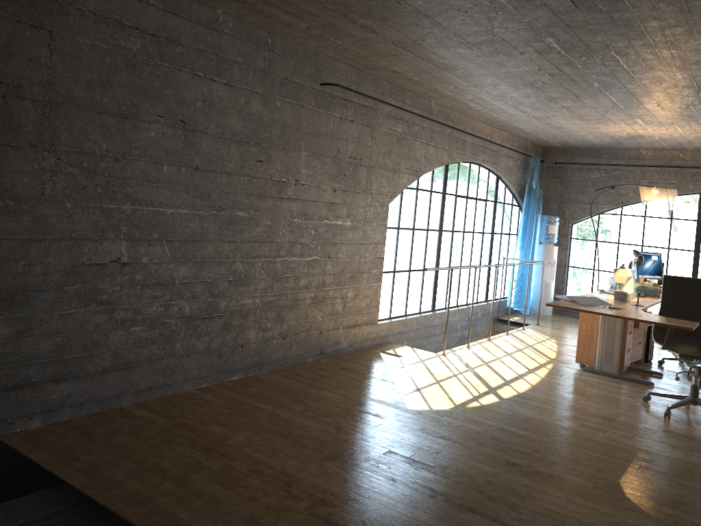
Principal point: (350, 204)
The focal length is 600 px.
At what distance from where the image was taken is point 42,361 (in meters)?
3.19

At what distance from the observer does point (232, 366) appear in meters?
4.32

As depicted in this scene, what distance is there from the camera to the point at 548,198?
30.5 feet

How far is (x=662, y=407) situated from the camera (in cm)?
467

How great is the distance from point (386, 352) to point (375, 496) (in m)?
2.88

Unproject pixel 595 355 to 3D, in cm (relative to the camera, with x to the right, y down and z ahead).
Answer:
(228, 141, 561)

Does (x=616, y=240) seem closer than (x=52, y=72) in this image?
No

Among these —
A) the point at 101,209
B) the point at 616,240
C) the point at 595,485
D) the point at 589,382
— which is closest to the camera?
the point at 595,485

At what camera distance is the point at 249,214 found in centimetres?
435

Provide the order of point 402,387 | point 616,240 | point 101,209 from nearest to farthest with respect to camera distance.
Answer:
point 101,209, point 402,387, point 616,240

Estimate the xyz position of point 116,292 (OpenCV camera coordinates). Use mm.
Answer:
(-1364, 511, 3515)

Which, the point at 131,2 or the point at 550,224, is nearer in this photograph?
the point at 131,2

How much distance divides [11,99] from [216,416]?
2.06m

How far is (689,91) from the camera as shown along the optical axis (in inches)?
194

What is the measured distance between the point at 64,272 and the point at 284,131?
1.92 m

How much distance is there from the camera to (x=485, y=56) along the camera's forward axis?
4.48m

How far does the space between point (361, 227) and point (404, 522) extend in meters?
3.17

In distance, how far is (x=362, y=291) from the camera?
18.4 feet

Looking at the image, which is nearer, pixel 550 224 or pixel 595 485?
pixel 595 485

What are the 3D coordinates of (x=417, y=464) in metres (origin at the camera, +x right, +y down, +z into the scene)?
(0.35, 1.36, 3.17)

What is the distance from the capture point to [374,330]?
5.83 metres

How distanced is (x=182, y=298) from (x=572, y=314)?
268 inches

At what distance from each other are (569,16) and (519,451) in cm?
252
